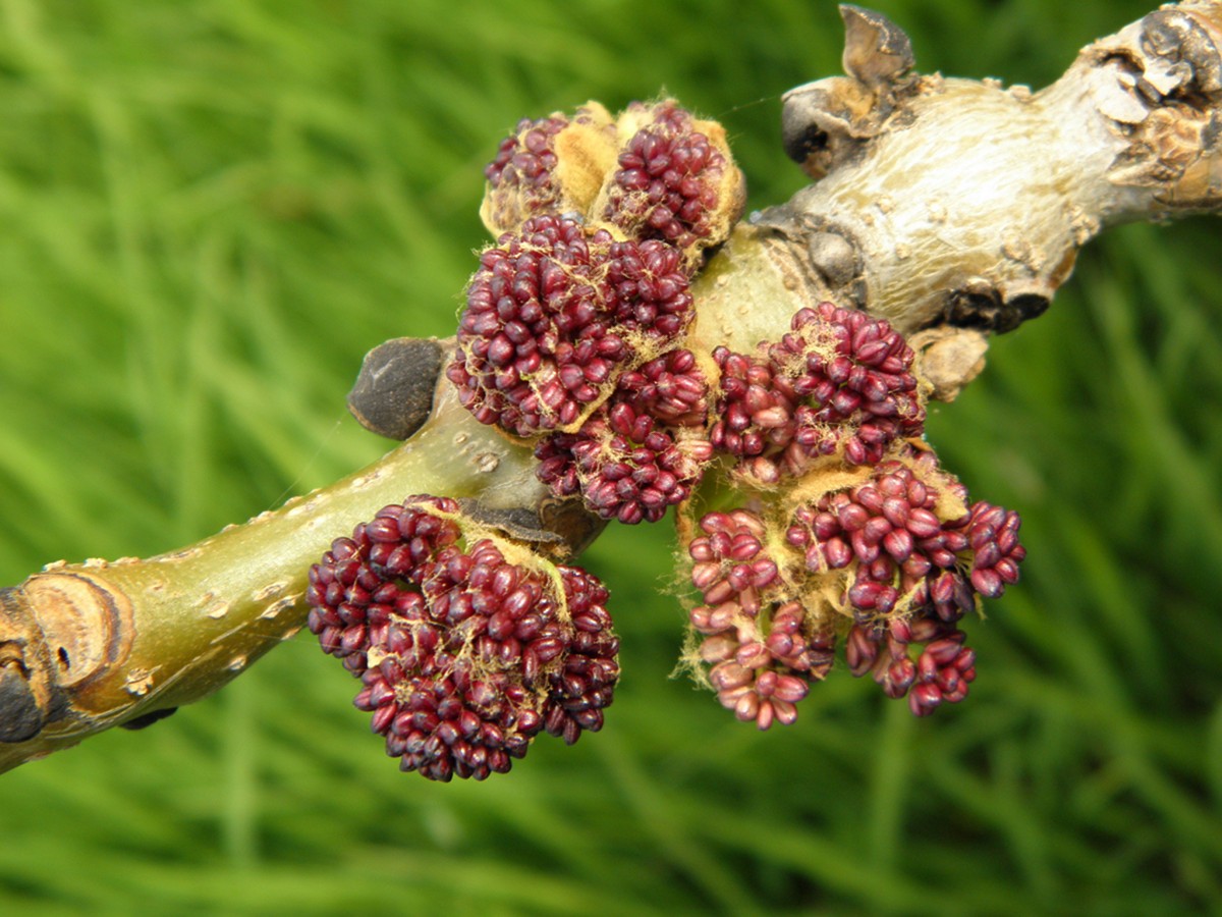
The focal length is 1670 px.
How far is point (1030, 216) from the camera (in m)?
0.097
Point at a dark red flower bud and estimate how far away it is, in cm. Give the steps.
Position in the image: (460, 641)
Edge pixels: (314, 564), (600, 714)
Apparent span = sqrt((600 - 314)^2 + (714 - 564)^2) = 323 px
Physical span ≈ 1.7 cm
Distance = focal length * physical span / apparent span = 1670 * 1.7 / 323 = 8.8 cm
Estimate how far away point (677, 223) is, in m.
0.095
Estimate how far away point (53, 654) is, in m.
0.086
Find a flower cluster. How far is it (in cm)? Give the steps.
Position in the image: (600, 302)
Edge pixels: (589, 507), (604, 111)
Apparent span = sqrt((604 - 589)^2 + (507 - 111)^2) = 396 px
Physical span ≈ 2.1 cm
Distance = focal length * physical span / apparent span = 1670 * 2.1 / 396 = 8.9 cm
